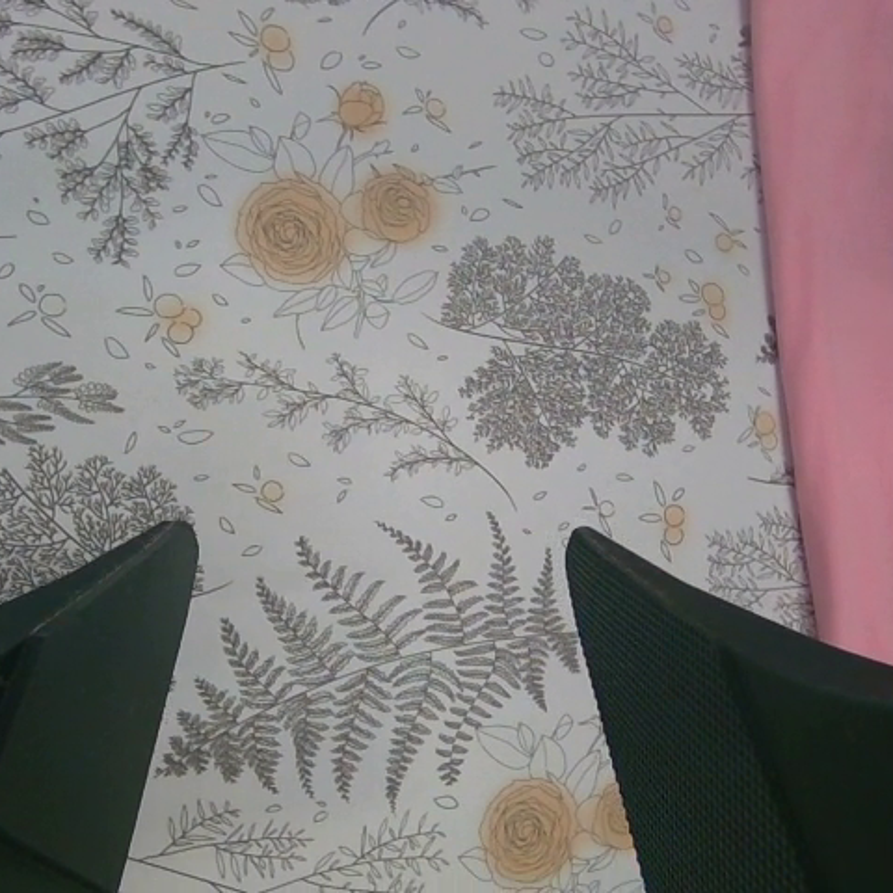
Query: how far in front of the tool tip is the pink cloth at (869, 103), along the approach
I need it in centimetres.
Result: I'd say 25.6 cm.
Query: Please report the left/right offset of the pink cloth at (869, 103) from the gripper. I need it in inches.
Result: About 8.8 in to the right.
